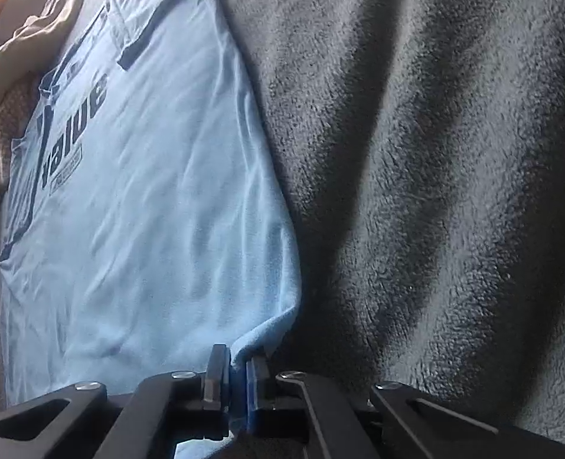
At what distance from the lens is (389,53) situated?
0.597 feet

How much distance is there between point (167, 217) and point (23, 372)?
0.313 m

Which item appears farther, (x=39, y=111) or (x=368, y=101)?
(x=39, y=111)

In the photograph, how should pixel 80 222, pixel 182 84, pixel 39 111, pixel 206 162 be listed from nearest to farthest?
1. pixel 206 162
2. pixel 182 84
3. pixel 80 222
4. pixel 39 111

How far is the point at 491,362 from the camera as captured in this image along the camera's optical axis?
0.123m

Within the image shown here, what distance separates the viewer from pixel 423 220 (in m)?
0.155

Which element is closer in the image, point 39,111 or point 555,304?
point 555,304

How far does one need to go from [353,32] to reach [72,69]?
1.538 ft

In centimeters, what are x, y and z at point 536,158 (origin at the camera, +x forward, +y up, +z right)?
(12.2, 2.3, 8.1)

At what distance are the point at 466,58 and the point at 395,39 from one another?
0.039 metres

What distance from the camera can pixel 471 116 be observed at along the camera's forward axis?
5.87 inches

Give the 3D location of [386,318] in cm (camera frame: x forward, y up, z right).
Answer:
(15.7, -3.2, 3.9)

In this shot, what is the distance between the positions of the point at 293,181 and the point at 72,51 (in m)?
0.535

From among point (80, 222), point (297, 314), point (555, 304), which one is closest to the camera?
point (555, 304)

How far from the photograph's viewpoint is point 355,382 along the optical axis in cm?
16.0

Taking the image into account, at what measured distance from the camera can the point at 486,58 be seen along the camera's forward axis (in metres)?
0.147

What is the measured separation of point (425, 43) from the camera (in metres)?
0.162

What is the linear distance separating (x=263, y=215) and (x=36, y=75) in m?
0.704

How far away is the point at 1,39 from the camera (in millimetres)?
1654

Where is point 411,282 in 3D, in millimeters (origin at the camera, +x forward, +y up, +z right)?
(154, -19, 47)

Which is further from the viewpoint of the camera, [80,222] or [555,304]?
[80,222]

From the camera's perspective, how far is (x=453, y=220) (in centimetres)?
14.7

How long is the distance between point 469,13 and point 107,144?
1.015 feet
